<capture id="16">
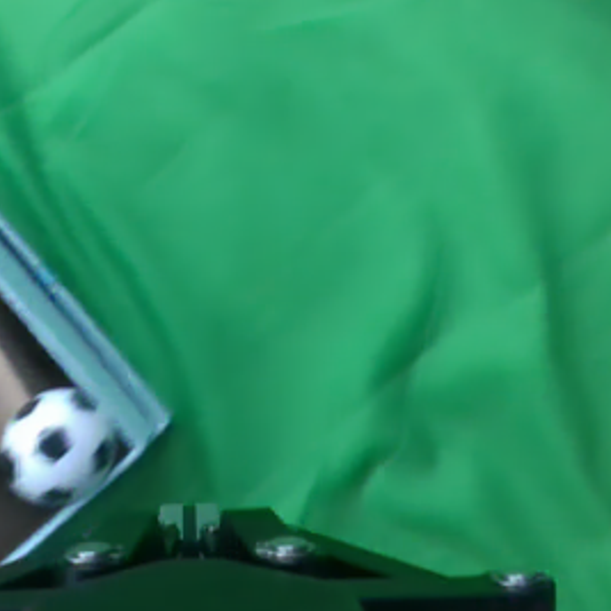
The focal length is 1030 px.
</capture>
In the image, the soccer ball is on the left.
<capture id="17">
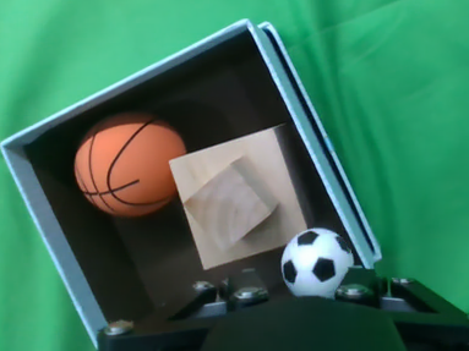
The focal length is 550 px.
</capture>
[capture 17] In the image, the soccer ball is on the right.
